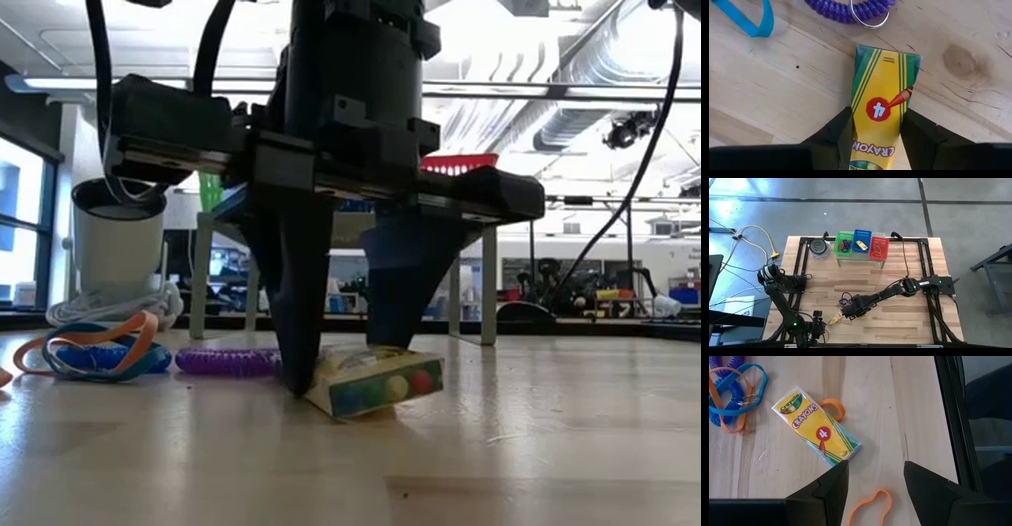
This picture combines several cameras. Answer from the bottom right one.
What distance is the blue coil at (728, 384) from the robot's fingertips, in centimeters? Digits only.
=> 20
